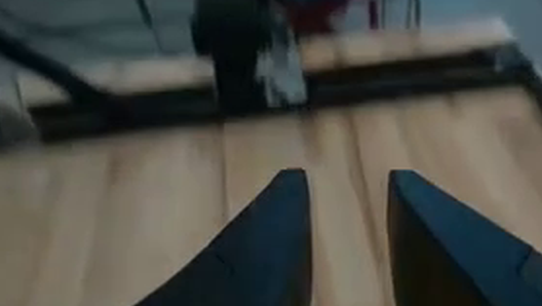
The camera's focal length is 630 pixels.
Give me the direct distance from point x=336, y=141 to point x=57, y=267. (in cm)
33.1 centimeters

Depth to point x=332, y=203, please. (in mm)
672 millimeters

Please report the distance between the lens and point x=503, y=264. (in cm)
7.2 centimeters

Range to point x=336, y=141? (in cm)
75.0 centimeters

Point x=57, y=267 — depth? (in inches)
25.2 inches

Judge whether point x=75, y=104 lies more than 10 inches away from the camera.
yes

